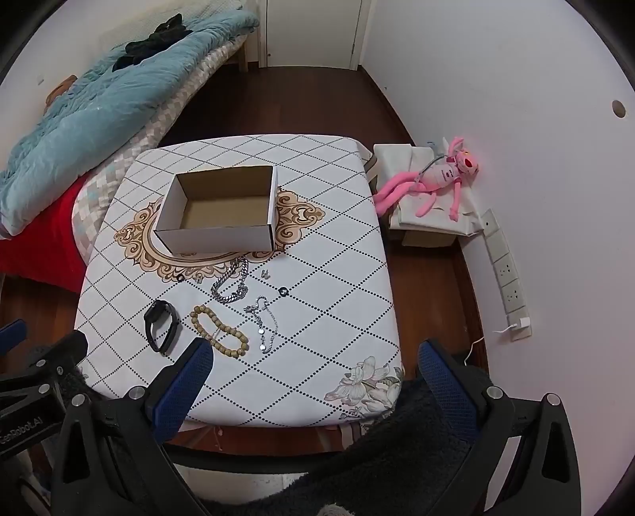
How far back from the lens is point (345, 117) (m)?
1.32

For this image, determine the depth of point (406, 74). (in m)
1.02

Which has more distance from the camera: point (461, 403) or point (447, 304)?
point (447, 304)

distance point (461, 403) and point (434, 185)
(in m)
0.90

Need depth of point (425, 191) from the camera. (in m)
0.82

How far does point (406, 74) sit from point (425, 191) (m)?
0.87

